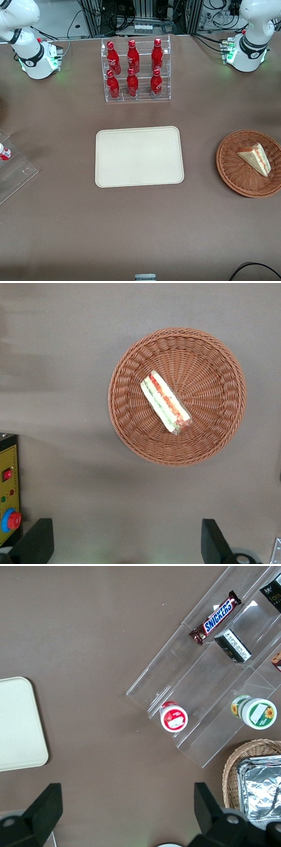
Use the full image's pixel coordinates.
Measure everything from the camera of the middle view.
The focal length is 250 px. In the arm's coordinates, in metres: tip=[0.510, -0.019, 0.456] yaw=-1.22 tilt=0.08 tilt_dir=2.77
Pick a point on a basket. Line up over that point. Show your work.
Basket: pixel (132, 359)
Going straight down, the gripper lands at: (151, 421)
Error right in the picture ≈ -0.038 m
Error up in the picture ≈ 0.137 m
Picture right, in the arm's axes = (cos(yaw), sin(yaw)) = (cos(-1.22), sin(-1.22)) = (0.344, -0.939)
Picture up, in the arm's axes = (-sin(yaw), cos(yaw)) = (0.939, 0.344)
Move = error right · picture right + error up · picture up = -0.038 · (0.344, -0.939) + 0.137 · (0.939, 0.344) = (0.116, 0.083) m
Target = tip + move = (0.510, -0.019) + (0.116, 0.083) = (0.626, 0.064) m
Distance to move = √(0.116² + 0.083²) = 0.143 m
Lined up before the move (within 0.02 m)? 0.143 ≥ 0.02, so no
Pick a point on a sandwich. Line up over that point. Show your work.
Sandwich: pixel (164, 401)
Going straight down, the gripper lands at: (151, 421)
Error right in the picture ≈ 0.029 m
Error up in the picture ≈ 0.052 m
Picture right, in the arm's axes = (cos(yaw), sin(yaw)) = (cos(-1.22), sin(-1.22)) = (0.344, -0.939)
Picture up, in the arm's axes = (-sin(yaw), cos(yaw)) = (0.939, 0.344)
Move = error right · picture right + error up · picture up = 0.029 · (0.344, -0.939) + 0.052 · (0.939, 0.344) = (0.059, -0.009) m
Target = tip + move = (0.510, -0.019) + (0.059, -0.009) = (0.569, -0.028) m
Distance to move = √(0.059² + (-0.009)²) = 0.060 m
Lined up before the move (within 0.02 m)? 0.060 ≥ 0.02, so no
